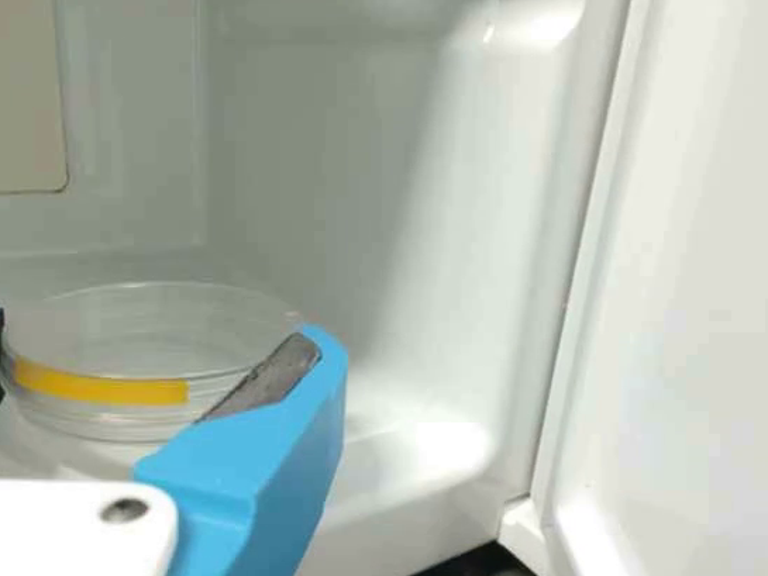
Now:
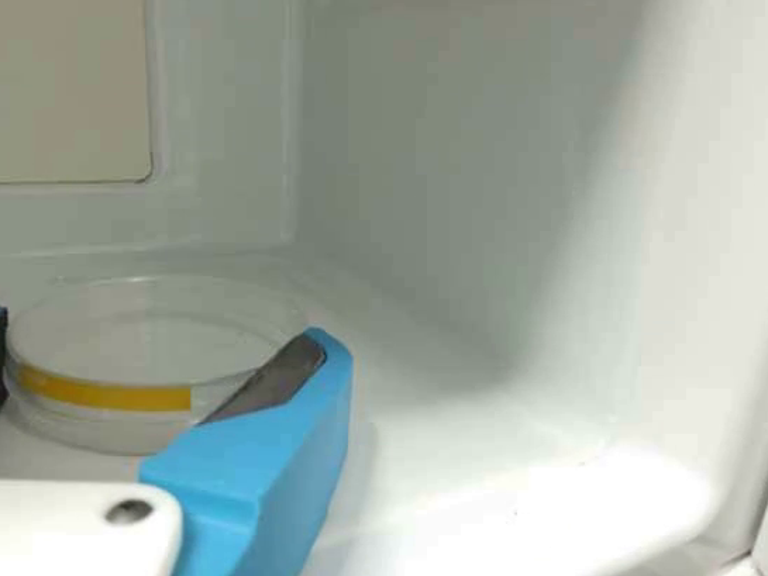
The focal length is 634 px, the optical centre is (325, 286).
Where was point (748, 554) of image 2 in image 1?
[527, 494]
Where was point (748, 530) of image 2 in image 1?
[526, 471]
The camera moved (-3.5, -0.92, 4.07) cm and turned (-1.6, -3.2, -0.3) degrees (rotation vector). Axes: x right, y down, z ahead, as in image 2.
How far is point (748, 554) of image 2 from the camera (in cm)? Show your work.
Same point in image 1: (527, 494)
Lens distortion: small
Corrected for the turn = (527, 494) rotated by (1.6, 3.2, 0.3) degrees = (564, 480)
Shift in x = 564 − 748 = -184 px
Pixels from centre = 564 − 325 = 239 px
Depth = (focal length × move right − pixels from centre × move ahead) / shift = (634 × (-3.5) − 239 × 4.07) / (-184) = (-2219 − 972.73) / (-184) = -3191.73 / (-184) = 17.3 cm
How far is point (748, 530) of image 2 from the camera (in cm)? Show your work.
Same point in image 1: (526, 471)
Lens distortion: small
Corrected for the turn = (526, 471) rotated by (1.6, 3.2, 0.3) degrees = (563, 456)
Shift in x = 563 − 748 = -185 px
Pixels from centre = 563 − 325 = 238 px
Depth = (focal length × move right − pixels from centre × move ahead) / shift = (634 × (-3.5) − 238 × 4.07) / (-185) = (-2219 − 968.66) / (-185) = -3187.66 / (-185) = 17.2 cm
